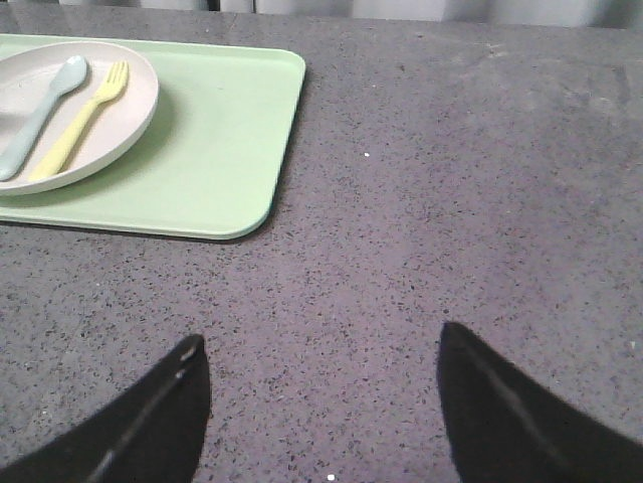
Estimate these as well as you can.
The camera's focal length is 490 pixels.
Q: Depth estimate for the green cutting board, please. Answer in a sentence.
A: From the viewpoint of this photo, the green cutting board is 16.6 in away.
